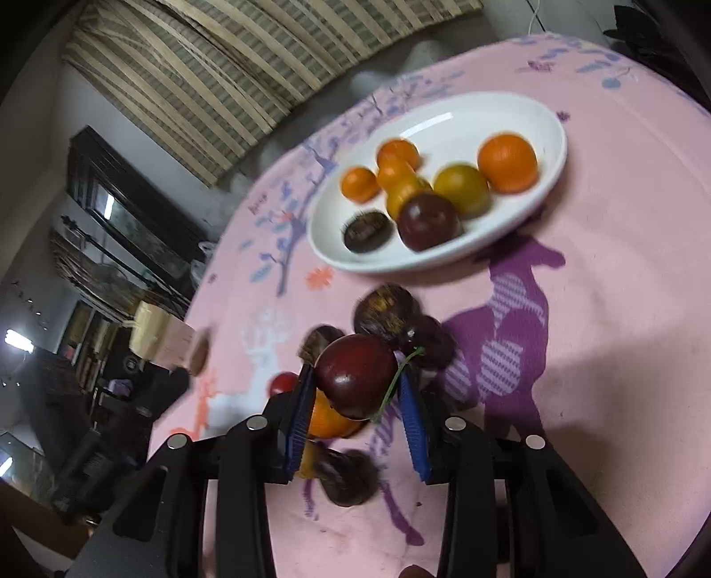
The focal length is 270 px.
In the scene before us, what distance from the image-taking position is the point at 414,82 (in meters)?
0.410

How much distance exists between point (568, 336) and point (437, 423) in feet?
0.289

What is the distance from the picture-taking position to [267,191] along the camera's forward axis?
1.868 feet

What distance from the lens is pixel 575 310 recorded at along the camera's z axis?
0.355ft

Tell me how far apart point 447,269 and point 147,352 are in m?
0.386

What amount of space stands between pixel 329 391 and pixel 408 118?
0.325 metres

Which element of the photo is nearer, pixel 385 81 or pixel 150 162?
pixel 385 81

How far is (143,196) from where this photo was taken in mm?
1129

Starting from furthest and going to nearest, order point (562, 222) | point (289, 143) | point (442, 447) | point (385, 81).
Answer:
point (289, 143), point (385, 81), point (562, 222), point (442, 447)

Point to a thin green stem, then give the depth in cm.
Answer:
(395, 382), 11.5 cm

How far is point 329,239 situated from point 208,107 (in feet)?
3.786

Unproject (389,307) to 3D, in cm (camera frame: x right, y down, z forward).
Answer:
(1.9, 0.3, 16.5)

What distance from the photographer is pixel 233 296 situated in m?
0.388

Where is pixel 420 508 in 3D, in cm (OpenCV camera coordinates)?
(3.3, 10.7, 11.0)

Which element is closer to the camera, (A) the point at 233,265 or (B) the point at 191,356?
(B) the point at 191,356

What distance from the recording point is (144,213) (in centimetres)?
113.8

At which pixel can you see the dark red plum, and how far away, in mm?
(357,382), 110 mm

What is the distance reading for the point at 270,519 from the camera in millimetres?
155

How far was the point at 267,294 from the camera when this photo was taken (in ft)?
1.048

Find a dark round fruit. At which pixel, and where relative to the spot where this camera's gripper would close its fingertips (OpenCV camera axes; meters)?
[349, 482], offset (-0.005, 0.059, -0.005)
